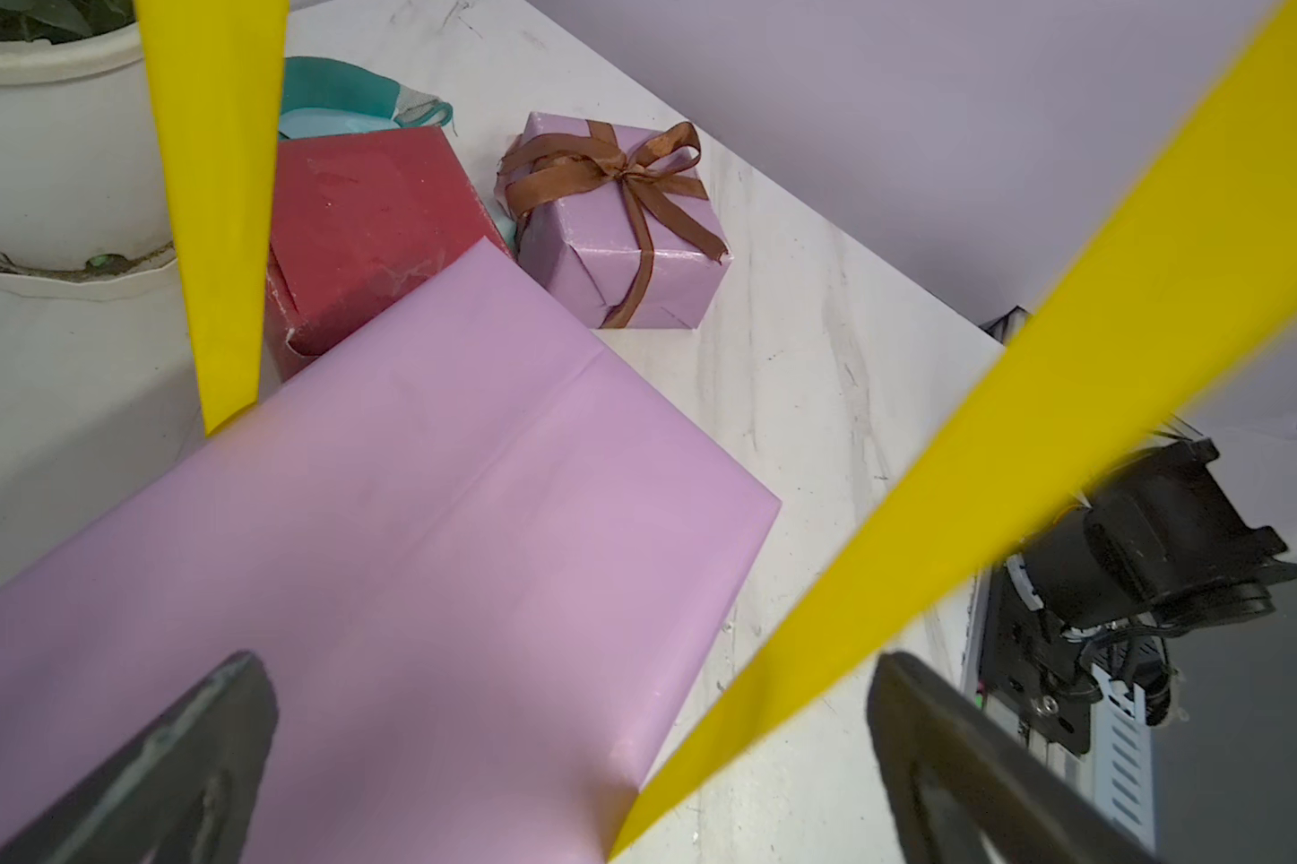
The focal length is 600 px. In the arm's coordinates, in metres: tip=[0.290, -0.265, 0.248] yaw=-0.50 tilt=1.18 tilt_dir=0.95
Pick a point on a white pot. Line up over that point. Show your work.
White pot: pixel (32, 170)
Spot straight below the gripper: (486, 769)
Gap right in the image ≈ -0.234 m
Gap up in the image ≈ 0.223 m
Image right, in the arm's axes = (cos(yaw), sin(yaw)) = (cos(-0.50), sin(-0.50)) = (0.878, -0.479)
Image up, in the arm's axes = (-sin(yaw), cos(yaw)) = (0.479, 0.878)
Move = gap right × image right + gap up × image up = -0.234 × (0.878, -0.479) + 0.223 × (0.479, 0.878) = (-0.099, 0.308) m
Target = tip + move = (0.290, -0.265) + (-0.099, 0.308) = (0.191, 0.043) m
Length of the move = √((-0.099)² + 0.308²) = 0.324 m
Lined up to begin with (within 0.02 m)? 0.324 ≥ 0.02, so no
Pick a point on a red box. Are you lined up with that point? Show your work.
Red box: pixel (367, 226)
Spot straight below the gripper: (486, 769)
Gap right in the image ≈ -0.083 m
Gap up in the image ≈ 0.242 m
Image right, in the arm's axes = (cos(yaw), sin(yaw)) = (cos(-0.50), sin(-0.50)) = (0.878, -0.479)
Image up, in the arm's axes = (-sin(yaw), cos(yaw)) = (0.479, 0.878)
Move = gap right × image right + gap up × image up = -0.083 × (0.878, -0.479) + 0.242 × (0.479, 0.878) = (0.043, 0.252) m
Target = tip + move = (0.290, -0.265) + (0.043, 0.252) = (0.333, -0.013) m
Length of the move = √(0.043² + 0.252²) = 0.256 m
Lined up (within 0.02 m)? 0.256 ≥ 0.02, so no
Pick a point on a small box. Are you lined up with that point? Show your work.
Small box: pixel (619, 235)
Spot straight below the gripper: (486, 769)
Gap right in the image ≈ 0.068 m
Gap up in the image ≈ 0.284 m
Image right, in the arm's axes = (cos(yaw), sin(yaw)) = (cos(-0.50), sin(-0.50)) = (0.878, -0.479)
Image up, in the arm's axes = (-sin(yaw), cos(yaw)) = (0.479, 0.878)
Move = gap right × image right + gap up × image up = 0.068 × (0.878, -0.479) + 0.284 × (0.479, 0.878) = (0.196, 0.217) m
Target = tip + move = (0.290, -0.265) + (0.196, 0.217) = (0.486, -0.048) m
Length of the move = √(0.196² + 0.217²) = 0.292 m
Lined up (within 0.02 m)? 0.292 ≥ 0.02, so no
